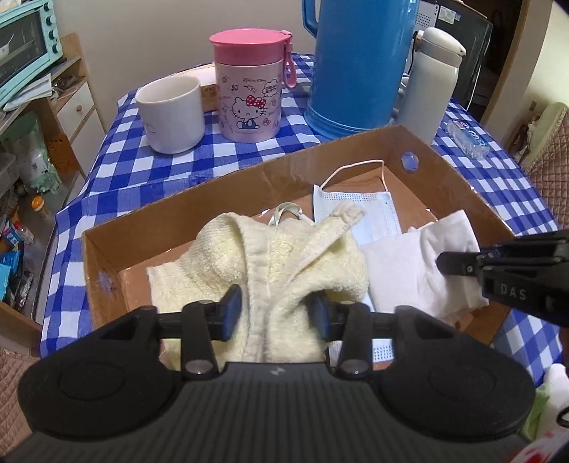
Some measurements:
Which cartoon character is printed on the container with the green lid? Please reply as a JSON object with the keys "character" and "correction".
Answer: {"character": "Hello Kitty", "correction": "The container's lid is pink, not green."}
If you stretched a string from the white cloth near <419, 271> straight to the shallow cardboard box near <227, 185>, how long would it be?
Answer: 176 mm
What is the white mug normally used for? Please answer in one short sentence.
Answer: It is normally used for holding drinks.
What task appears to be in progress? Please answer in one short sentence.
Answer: The grippers appear to be handling crumpled white material in a cardboard box.
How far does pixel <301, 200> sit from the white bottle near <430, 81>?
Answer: 241 mm
